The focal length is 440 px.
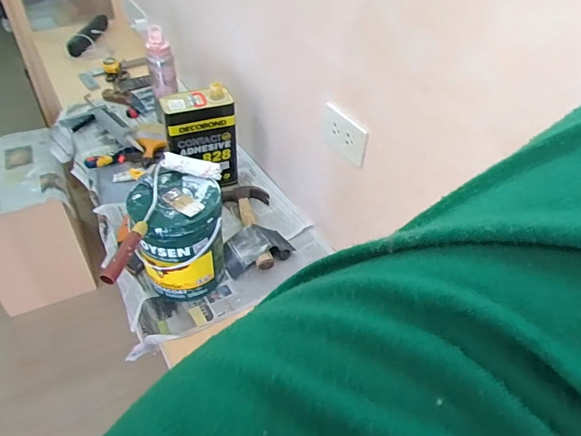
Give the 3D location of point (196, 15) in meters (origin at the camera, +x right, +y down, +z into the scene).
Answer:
(-0.251, -0.540, 1.166)

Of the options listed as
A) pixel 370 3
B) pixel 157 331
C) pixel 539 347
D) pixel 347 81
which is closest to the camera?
pixel 539 347

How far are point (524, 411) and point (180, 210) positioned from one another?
0.73 m

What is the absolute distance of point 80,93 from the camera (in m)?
1.36

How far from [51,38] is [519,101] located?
1657 mm

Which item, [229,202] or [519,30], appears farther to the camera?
[229,202]

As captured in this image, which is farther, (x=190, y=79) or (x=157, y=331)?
(x=190, y=79)

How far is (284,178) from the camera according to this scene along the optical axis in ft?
3.53

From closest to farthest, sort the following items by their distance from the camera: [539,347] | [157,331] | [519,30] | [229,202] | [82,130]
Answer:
1. [539,347]
2. [519,30]
3. [157,331]
4. [229,202]
5. [82,130]

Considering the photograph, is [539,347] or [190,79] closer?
[539,347]

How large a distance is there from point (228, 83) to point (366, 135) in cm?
53.7

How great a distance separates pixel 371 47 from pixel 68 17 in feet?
5.26

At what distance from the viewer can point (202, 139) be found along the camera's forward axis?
1.01 metres

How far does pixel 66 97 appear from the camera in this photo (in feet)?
4.43

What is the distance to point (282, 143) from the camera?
3.320 ft

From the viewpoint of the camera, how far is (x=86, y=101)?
4.352 ft

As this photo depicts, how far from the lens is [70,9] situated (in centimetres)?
175.4

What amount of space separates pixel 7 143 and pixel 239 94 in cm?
94.5

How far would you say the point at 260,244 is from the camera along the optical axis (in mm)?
924

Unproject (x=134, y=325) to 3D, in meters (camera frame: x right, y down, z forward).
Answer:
(-0.315, 0.216, 0.888)

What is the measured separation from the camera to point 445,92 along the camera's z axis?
0.57 meters

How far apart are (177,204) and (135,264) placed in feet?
0.70

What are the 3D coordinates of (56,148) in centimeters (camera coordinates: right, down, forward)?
(-68.3, -20.2, 127.3)
